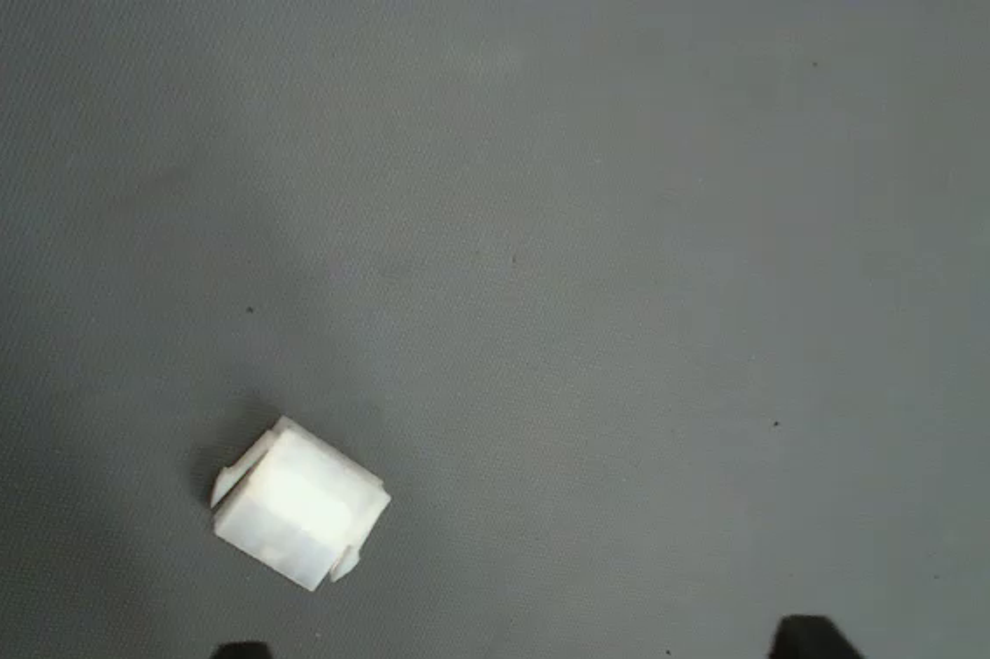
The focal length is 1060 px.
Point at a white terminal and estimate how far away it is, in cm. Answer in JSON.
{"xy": [297, 504], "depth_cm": 19.9}
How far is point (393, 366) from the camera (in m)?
0.21
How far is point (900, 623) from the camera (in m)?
0.25
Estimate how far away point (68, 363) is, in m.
0.19
